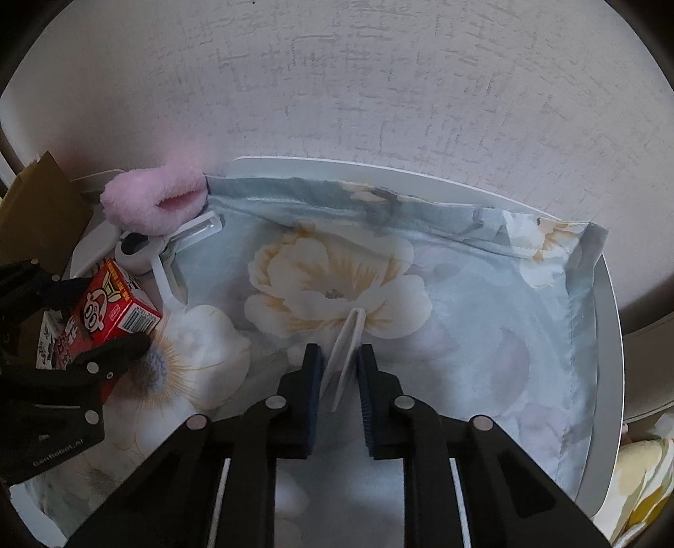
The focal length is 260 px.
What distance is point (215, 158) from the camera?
145 millimetres

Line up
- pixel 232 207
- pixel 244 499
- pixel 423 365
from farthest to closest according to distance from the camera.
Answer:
pixel 232 207, pixel 423 365, pixel 244 499

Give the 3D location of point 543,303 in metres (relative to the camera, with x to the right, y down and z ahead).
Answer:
(0.134, 0.012, 0.127)

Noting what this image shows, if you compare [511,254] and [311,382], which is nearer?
[311,382]

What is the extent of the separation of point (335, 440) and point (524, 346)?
0.115 m

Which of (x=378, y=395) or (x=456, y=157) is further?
(x=456, y=157)

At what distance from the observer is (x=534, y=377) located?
0.109 meters

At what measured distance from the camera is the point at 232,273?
13.8 centimetres

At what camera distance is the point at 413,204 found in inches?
5.52

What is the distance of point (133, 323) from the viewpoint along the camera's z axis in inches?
4.29

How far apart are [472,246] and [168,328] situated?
18.7 centimetres

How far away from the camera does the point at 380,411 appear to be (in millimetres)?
75

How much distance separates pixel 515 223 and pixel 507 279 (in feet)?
0.118

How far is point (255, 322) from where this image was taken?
127 millimetres

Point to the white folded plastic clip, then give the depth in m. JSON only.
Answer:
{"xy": [346, 358], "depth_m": 0.115}

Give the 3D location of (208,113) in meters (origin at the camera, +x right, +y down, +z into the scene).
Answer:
(-0.075, -0.102, 0.116)

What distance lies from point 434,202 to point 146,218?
0.559 ft

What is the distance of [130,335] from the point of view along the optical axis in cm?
10.7
